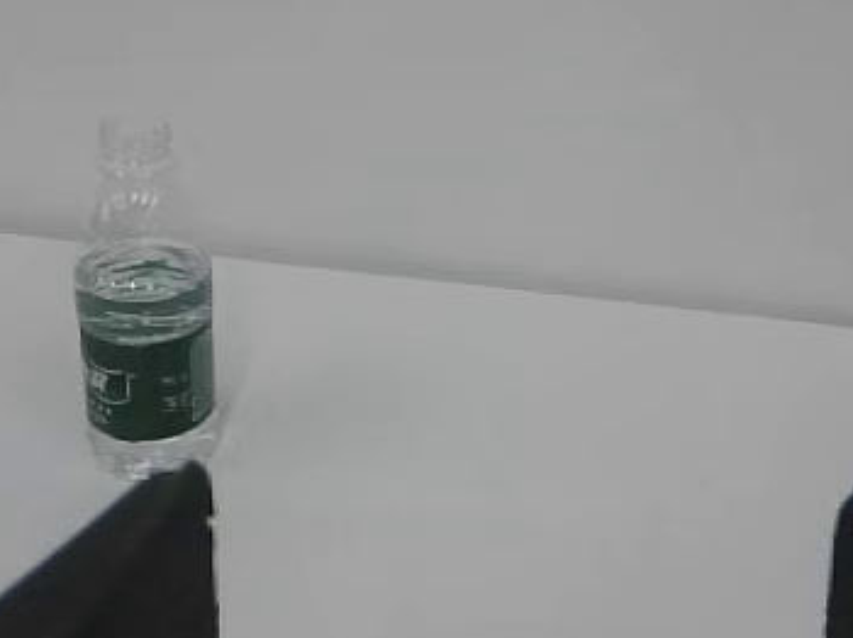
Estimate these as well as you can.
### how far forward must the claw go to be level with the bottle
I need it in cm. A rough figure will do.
38

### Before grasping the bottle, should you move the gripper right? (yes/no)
no

